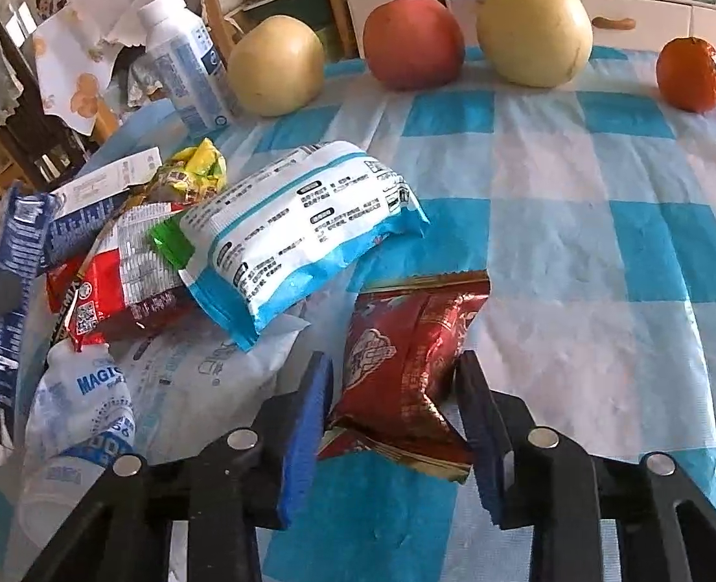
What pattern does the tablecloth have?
Blue and white checks

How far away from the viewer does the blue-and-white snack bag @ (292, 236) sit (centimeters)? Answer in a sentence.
As far as I can tell, the blue-and-white snack bag @ (292, 236) is 13.8cm from the camera.

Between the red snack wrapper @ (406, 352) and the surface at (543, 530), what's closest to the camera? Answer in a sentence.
Out of the red snack wrapper @ (406, 352) and the surface at (543, 530), closest to the camera is the surface at (543, 530).

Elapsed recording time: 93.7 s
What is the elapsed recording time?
The elapsed recording time is 93.7 s.

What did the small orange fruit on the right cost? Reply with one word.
Unknown

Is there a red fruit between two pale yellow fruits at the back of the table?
Yes, a red fruit sits between two pale yellow ones.

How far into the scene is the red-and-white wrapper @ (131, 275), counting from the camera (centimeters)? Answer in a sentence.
From the viewpoint of this photo, the red-and-white wrapper @ (131, 275) is 15.3cm away.

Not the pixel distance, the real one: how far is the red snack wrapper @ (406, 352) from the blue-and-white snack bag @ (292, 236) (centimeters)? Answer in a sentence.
Between the red snack wrapper @ (406, 352) and the blue-and-white snack bag @ (292, 236), the distance is 5.8cm.

